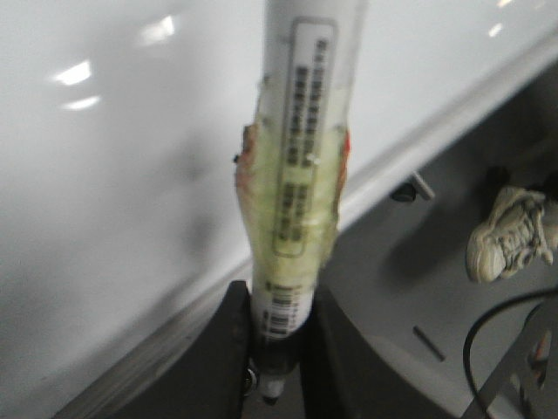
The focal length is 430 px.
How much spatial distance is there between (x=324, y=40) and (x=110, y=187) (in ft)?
0.27

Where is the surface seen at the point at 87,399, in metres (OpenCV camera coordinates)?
(-0.058, 0.063, 0.132)

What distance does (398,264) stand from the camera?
1153 mm

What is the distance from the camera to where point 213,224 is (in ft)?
0.47

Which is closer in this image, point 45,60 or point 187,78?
point 45,60

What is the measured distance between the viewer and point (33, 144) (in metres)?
0.11

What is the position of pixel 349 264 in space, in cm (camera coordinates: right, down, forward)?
(17.9, 18.5, 110.4)

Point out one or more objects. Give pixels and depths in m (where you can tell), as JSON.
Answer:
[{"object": "cable", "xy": [478, 326]}, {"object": "marker", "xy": [303, 166], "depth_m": 0.070}, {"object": "shoe", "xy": [514, 231], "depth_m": 0.894}]

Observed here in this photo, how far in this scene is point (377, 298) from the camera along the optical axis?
112.1cm

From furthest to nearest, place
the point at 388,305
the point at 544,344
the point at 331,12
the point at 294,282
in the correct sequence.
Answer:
the point at 388,305 → the point at 544,344 → the point at 294,282 → the point at 331,12

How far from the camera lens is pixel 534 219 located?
898mm

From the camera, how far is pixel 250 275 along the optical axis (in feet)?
0.52

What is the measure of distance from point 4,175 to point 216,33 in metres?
0.07

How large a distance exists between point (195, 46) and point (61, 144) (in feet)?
0.15

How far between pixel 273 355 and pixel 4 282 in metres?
0.07

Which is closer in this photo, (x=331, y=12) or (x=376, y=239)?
(x=331, y=12)

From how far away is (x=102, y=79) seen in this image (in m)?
0.11

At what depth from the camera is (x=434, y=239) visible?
119.8 centimetres
